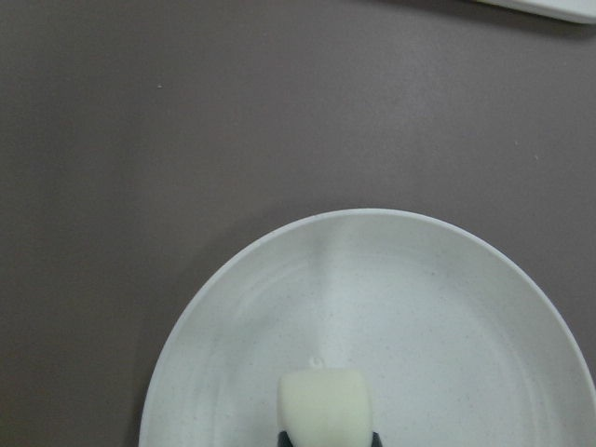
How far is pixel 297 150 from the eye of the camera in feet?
0.80

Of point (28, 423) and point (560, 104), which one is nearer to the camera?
point (28, 423)

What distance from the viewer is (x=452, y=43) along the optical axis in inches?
10.83

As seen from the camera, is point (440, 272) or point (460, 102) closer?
point (440, 272)

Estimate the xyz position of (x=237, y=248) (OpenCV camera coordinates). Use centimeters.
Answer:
(-3.1, 1.1, 22.4)

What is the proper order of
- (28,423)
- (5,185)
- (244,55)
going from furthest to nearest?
(244,55) > (5,185) > (28,423)

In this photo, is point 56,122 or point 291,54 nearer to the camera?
point 56,122

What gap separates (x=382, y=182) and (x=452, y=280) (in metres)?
0.07

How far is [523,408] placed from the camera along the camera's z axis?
21.0 centimetres

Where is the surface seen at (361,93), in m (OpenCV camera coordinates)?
(0.038, -0.079, 0.258)

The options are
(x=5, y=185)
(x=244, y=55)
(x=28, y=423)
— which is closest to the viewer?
(x=28, y=423)

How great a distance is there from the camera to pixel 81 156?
0.750ft

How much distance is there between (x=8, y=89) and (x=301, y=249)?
18.2 centimetres

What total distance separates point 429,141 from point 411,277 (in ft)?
0.28

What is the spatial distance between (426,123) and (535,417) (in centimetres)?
16.5

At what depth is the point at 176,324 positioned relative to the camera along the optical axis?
0.636 ft

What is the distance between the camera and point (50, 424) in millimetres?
193

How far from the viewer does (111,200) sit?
0.734 feet

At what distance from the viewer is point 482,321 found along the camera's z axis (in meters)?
0.22

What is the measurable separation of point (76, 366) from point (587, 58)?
352 millimetres

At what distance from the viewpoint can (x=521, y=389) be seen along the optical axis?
212mm

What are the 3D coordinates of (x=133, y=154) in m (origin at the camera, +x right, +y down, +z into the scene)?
(-0.088, -0.039, 0.232)

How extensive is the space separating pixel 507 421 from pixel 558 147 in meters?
0.16
